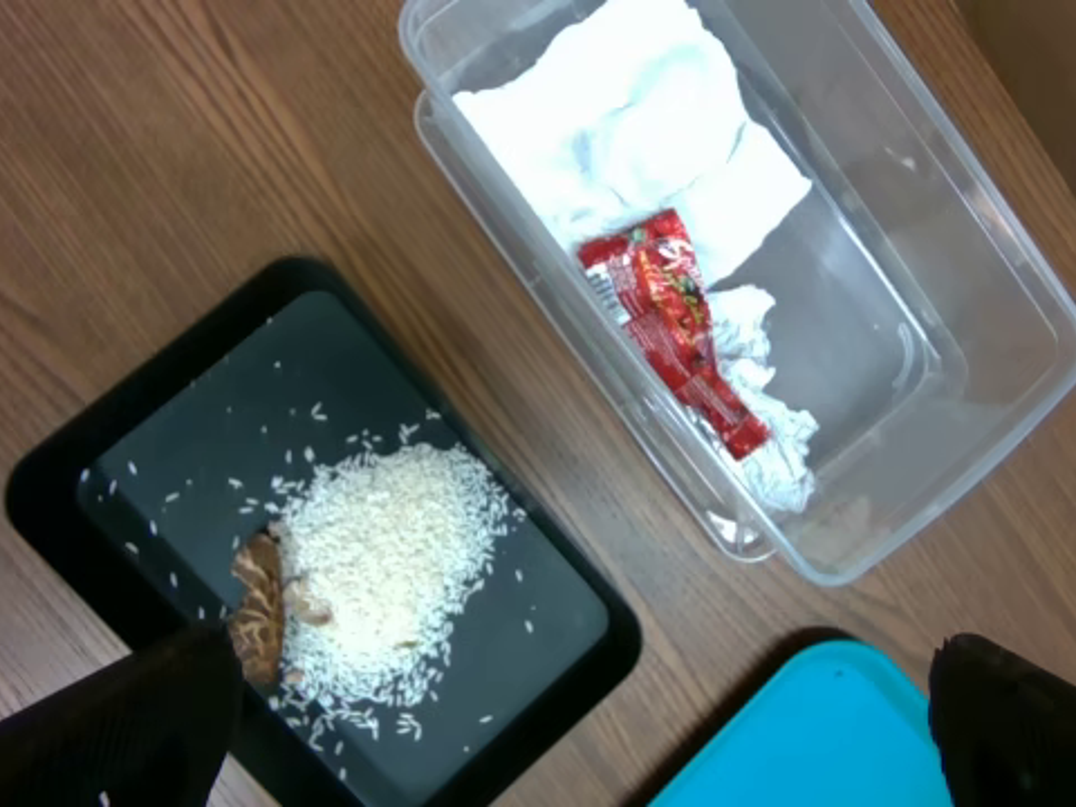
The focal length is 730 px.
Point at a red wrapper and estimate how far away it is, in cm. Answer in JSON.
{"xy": [639, 265], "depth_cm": 37.7}
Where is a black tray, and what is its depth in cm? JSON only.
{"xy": [290, 348], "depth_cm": 38.3}
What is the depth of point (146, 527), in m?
0.371
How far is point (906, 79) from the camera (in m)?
0.336
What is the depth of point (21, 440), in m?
0.363
